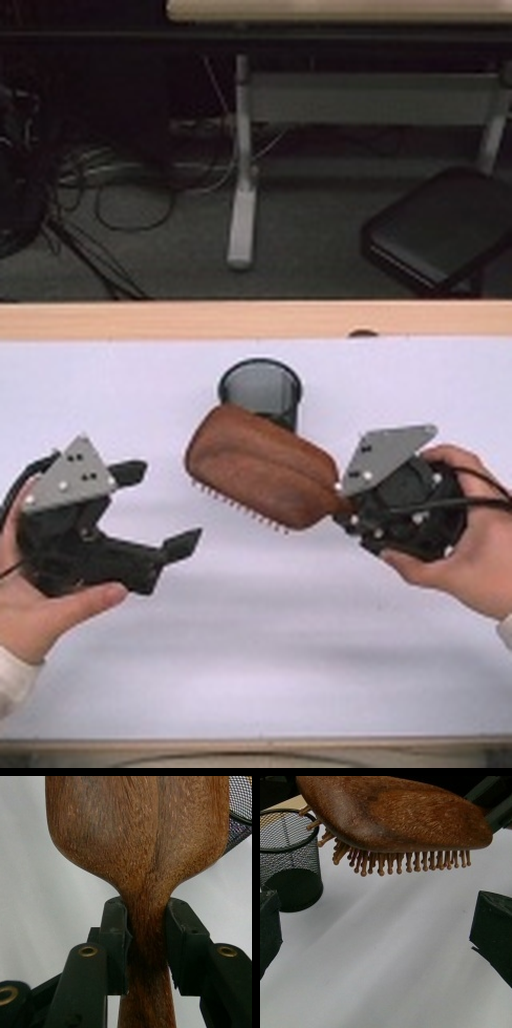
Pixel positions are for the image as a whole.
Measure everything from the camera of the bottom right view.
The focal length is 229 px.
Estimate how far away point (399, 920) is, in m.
0.298
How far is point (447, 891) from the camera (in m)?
0.339
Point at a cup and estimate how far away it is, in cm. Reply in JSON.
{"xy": [282, 855], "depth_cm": 23.1}
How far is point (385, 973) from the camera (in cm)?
24.7
